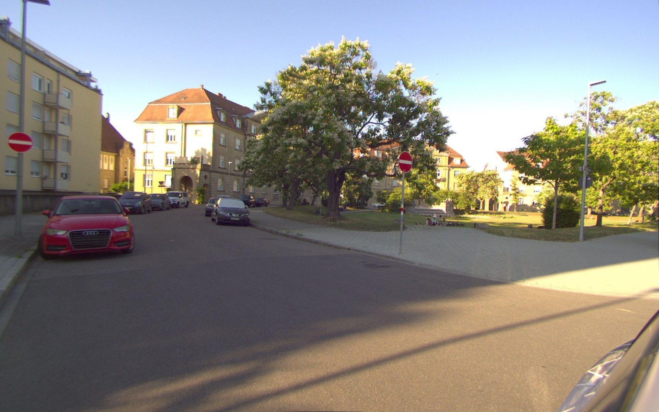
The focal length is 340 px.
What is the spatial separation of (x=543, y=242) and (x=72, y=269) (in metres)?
14.9

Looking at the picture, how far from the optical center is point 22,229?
39.0ft

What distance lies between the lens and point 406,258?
9.17m

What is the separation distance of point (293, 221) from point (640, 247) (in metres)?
15.8

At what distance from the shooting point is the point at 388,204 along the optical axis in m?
72.8

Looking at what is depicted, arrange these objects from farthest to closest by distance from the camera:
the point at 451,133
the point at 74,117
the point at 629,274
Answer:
the point at 74,117 > the point at 451,133 > the point at 629,274

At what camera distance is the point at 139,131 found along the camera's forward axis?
62.0 m

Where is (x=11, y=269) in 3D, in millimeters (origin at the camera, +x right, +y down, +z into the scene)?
(-5600, 1152, 6079)

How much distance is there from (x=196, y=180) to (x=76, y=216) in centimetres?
5110

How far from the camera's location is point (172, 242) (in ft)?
34.3

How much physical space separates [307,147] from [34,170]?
31.3m

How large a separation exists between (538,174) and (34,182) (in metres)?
43.1

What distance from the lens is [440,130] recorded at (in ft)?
57.0

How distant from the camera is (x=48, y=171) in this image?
35746 mm

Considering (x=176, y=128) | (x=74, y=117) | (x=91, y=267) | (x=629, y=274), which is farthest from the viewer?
(x=176, y=128)

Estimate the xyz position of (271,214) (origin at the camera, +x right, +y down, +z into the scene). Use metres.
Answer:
(-4.32, 0.92, 27.30)

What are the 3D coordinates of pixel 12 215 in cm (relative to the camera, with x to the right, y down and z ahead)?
(-1530, 64, 1666)

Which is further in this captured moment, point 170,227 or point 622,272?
point 170,227

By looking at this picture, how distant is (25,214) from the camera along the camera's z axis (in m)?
18.0

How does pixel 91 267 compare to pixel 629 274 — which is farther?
pixel 629 274

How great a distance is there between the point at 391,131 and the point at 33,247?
55.0 feet

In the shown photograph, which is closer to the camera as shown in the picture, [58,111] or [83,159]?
[58,111]

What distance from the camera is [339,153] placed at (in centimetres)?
1716
